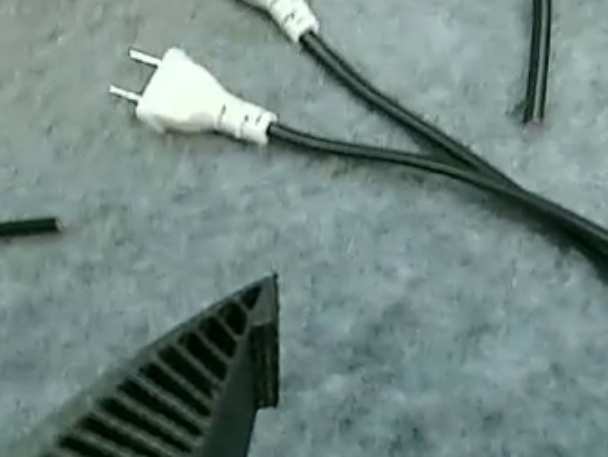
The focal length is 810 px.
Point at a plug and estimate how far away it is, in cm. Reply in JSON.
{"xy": [181, 98], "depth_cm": 23.1}
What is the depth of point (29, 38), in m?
0.274
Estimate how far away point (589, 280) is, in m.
0.191
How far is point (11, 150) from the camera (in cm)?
25.6
